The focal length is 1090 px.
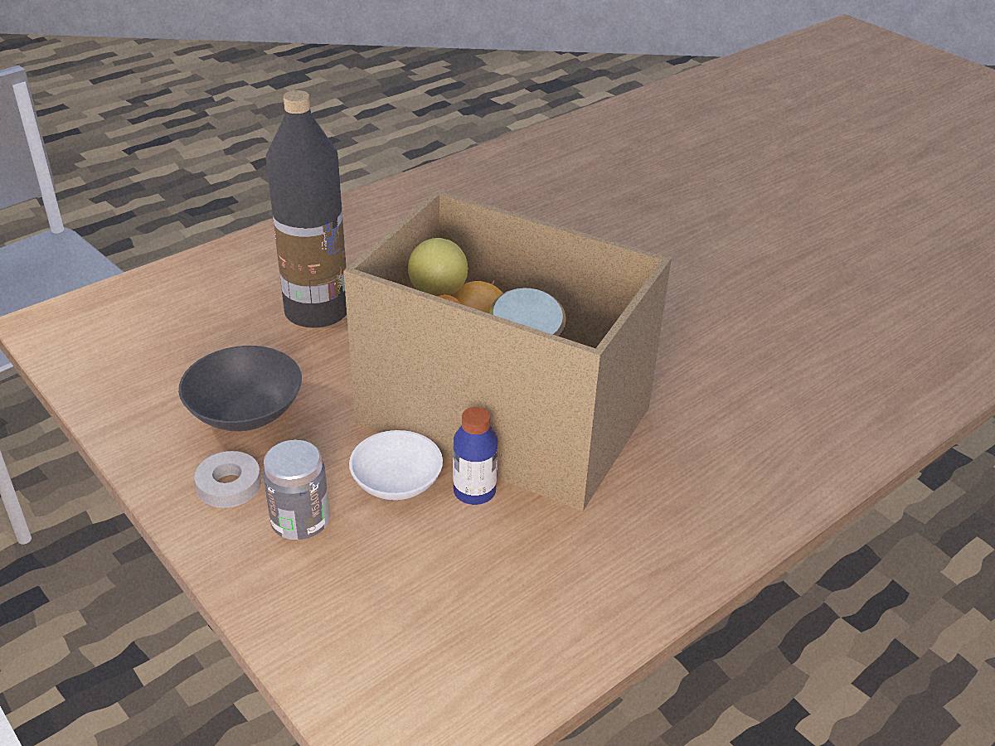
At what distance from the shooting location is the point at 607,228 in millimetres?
1672

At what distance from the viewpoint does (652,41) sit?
450.5cm

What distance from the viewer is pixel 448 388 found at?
1197 mm

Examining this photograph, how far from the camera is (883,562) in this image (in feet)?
7.888

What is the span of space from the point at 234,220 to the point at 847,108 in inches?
80.83

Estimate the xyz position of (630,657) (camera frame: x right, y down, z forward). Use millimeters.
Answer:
(129, 276, 1057)

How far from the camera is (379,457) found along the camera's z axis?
4.108 feet

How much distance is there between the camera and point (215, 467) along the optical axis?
4.000ft

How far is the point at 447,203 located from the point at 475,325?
0.239m

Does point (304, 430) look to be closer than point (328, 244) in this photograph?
Yes

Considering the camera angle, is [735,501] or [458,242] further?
[458,242]

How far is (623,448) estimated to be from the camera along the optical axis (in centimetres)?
128.7

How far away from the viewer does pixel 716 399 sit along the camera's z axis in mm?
1362

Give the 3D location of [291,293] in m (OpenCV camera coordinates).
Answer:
(-0.270, -0.104, 1.430)

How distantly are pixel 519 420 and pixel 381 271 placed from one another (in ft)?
0.769

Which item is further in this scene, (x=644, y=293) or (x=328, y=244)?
(x=328, y=244)

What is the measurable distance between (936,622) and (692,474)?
1.300 meters

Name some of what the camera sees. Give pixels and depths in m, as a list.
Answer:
- jar (296, 490): 1.113 m
